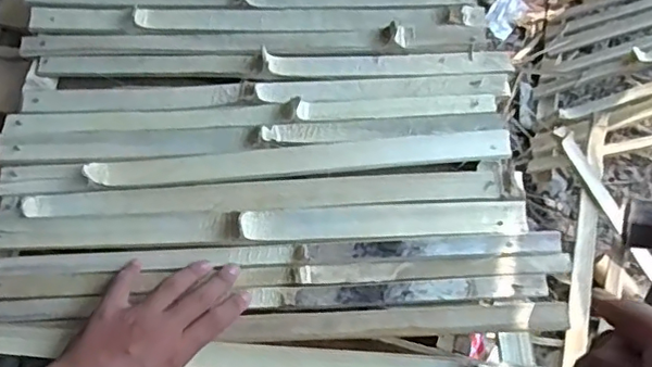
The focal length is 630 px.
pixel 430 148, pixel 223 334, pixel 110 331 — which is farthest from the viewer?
pixel 430 148

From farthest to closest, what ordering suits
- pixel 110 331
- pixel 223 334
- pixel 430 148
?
pixel 430 148, pixel 223 334, pixel 110 331

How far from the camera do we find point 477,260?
0.575 m

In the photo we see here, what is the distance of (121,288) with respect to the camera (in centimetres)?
50.9

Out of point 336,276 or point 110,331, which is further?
point 336,276

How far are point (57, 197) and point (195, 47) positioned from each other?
0.709 ft

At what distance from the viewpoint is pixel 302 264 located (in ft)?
1.837

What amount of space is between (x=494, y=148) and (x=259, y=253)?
9.92 inches

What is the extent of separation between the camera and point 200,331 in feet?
1.639

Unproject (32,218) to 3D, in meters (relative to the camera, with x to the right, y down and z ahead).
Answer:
(-0.276, 0.034, 0.557)

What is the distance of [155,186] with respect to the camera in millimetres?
590

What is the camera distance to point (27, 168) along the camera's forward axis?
584 millimetres

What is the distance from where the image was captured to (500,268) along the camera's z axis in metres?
0.574

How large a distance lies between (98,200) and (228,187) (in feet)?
0.409

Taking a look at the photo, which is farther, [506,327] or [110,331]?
[506,327]

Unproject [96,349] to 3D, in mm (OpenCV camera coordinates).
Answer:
(-175, 126, 454)

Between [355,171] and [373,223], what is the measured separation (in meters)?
0.057

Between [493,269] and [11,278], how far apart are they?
0.433m

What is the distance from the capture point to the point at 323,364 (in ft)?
1.726

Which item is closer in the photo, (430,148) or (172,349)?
(172,349)

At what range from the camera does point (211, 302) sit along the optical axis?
1.696 feet

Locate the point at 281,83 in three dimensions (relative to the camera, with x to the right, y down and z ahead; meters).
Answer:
(-0.048, -0.102, 0.645)

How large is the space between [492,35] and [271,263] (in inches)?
31.24
